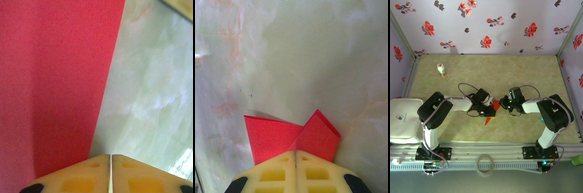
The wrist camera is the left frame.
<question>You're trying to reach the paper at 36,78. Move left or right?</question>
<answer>left</answer>
